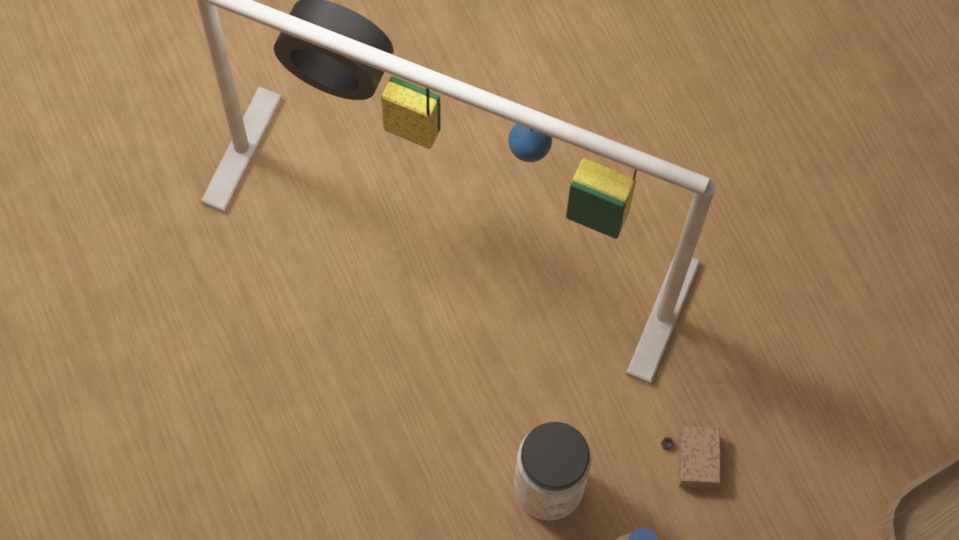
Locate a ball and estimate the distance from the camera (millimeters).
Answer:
(528,143), 1904 millimeters

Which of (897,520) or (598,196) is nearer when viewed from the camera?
(598,196)

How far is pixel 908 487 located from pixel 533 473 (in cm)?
43.6

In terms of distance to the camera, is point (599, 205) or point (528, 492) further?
point (528, 492)

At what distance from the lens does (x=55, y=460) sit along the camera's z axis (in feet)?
7.096

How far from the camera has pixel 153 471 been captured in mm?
2160

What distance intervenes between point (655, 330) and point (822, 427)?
0.708 feet

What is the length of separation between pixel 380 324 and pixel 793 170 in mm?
521

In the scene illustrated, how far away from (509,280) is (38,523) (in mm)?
593

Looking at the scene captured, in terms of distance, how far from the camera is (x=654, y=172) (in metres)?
1.859

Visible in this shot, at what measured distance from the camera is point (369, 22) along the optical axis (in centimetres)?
194.5

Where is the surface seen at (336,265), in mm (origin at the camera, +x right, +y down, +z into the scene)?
(-165, -6, 2247)

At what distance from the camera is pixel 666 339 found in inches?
86.99

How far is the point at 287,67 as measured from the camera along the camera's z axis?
6.597ft

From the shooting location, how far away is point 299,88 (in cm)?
232.2

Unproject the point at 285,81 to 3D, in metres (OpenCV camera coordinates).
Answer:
(-0.232, -0.225, 2.325)

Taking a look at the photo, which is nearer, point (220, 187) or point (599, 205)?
point (599, 205)

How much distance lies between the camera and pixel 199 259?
2246 mm
